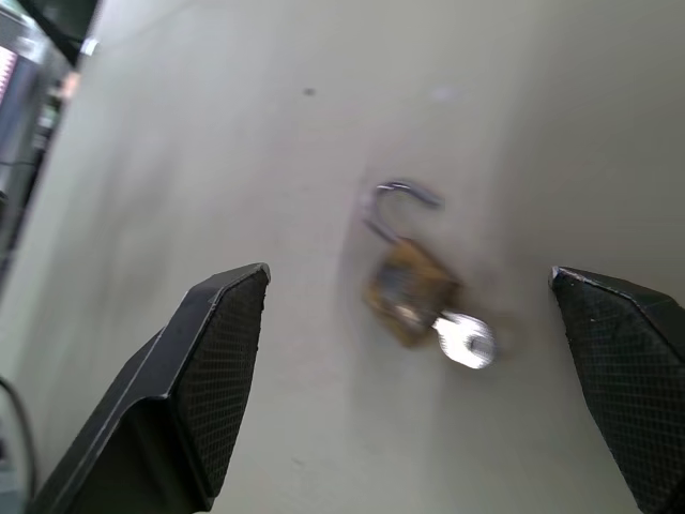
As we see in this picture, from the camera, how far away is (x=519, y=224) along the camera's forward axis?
0.330 feet

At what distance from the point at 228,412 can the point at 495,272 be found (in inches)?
2.66

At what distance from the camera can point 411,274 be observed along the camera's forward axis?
110 mm

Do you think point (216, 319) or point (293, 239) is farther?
point (293, 239)

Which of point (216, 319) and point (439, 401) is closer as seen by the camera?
point (216, 319)

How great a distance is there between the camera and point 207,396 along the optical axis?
0.066 meters

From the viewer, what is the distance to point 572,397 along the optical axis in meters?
0.086

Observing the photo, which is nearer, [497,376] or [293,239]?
[497,376]

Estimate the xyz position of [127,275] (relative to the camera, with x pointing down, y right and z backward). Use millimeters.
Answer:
(10, -119, -238)

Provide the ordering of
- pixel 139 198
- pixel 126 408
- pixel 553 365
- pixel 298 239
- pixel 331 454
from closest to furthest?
1. pixel 126 408
2. pixel 553 365
3. pixel 331 454
4. pixel 298 239
5. pixel 139 198

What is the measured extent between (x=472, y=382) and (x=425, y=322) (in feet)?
0.058

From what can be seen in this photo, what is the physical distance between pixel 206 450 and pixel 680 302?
0.295 ft

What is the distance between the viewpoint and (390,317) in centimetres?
11.1

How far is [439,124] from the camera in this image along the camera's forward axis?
121 millimetres

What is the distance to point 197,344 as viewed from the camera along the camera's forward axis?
2.52 inches

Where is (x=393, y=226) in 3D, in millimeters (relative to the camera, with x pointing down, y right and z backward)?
(-9, 16, -122)

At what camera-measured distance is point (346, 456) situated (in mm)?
112

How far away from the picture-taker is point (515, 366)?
0.306 feet

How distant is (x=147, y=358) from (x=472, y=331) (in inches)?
2.82

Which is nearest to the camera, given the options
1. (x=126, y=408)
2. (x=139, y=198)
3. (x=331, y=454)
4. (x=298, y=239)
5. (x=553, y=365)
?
(x=126, y=408)

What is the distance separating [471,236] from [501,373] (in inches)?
1.33

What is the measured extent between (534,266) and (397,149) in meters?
0.054

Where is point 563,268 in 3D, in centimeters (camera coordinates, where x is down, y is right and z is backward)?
(0.2, 4.9, -9.1)
